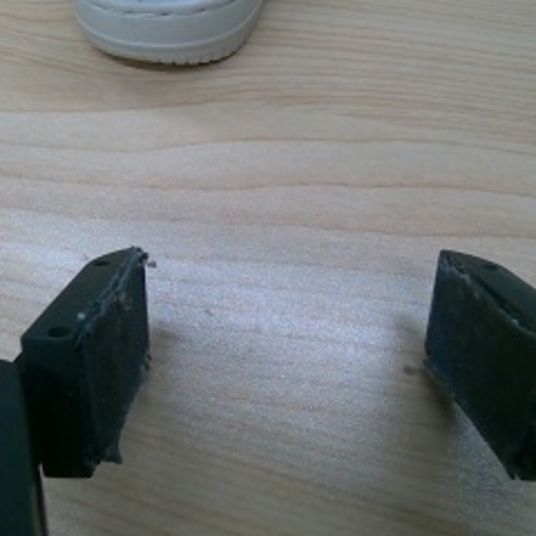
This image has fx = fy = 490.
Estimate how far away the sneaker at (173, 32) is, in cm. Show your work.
True size ≈ 4.9 cm
Edge pixels: (85, 32), (249, 32)
Size in pixels = 249 − 85 = 164 px
Distance = focal length × true size / size in pixels = 490 × 4.9 / 164 = 14.6 cm
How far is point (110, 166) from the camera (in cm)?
13.1
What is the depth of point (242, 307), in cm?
11.2
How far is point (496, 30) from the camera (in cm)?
16.1
